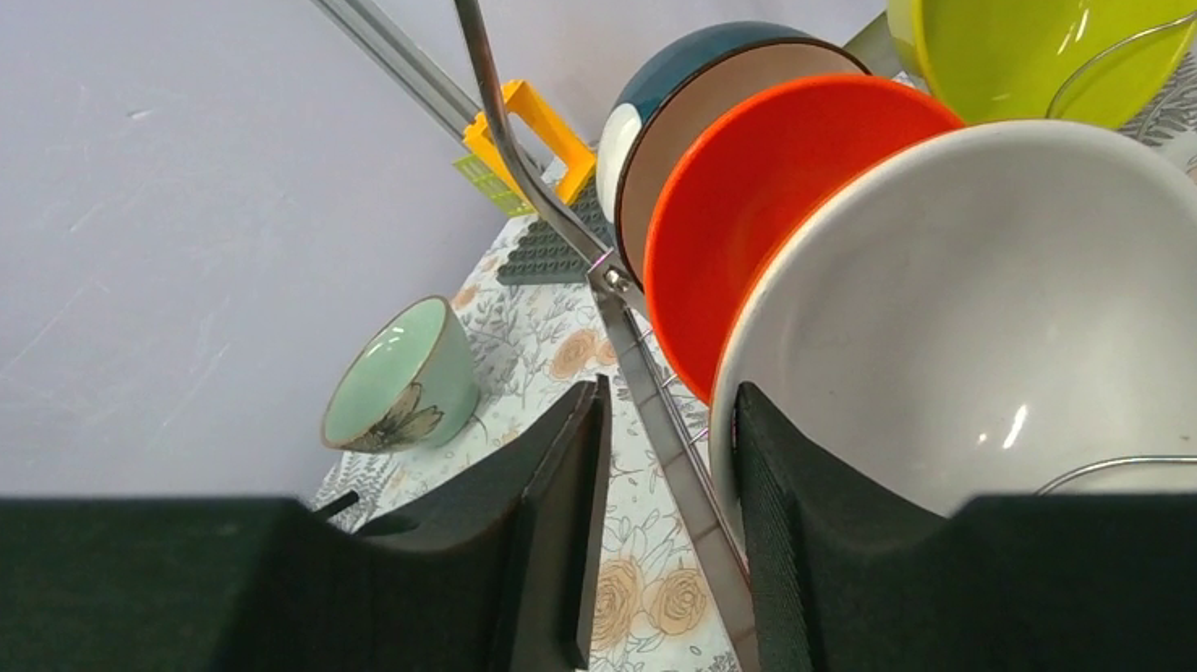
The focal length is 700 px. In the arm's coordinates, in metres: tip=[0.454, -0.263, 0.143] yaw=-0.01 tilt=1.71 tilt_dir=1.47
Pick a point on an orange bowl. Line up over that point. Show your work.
Orange bowl: at (815, 128)
Where the gripper would land: (908, 610)
Gap right in the image: about 0.042 m (measured in the arm's xy plane; from this camera angle, the point appears left of the landing spot)
Gap up in the image: about 0.085 m
Image right, in the arm's axes = (cos(yaw), sin(yaw)) = (cos(-0.01), sin(-0.01)) = (1.000, -0.010)
Image up, in the arm's axes = (-sin(yaw), cos(yaw)) = (0.010, 1.000)
Move = gap right * image right + gap up * image up = 0.042 * (1.000, -0.010) + 0.085 * (0.010, 1.000) = (0.043, 0.085) m
Goal = tip + move = (0.454, -0.263) + (0.043, 0.085) = (0.497, -0.178) m
Distance to move = sqrt(0.043^2 + 0.085^2) = 0.095 m
Already lined up (within 0.02 m)? 0.095 >= 0.02, so no
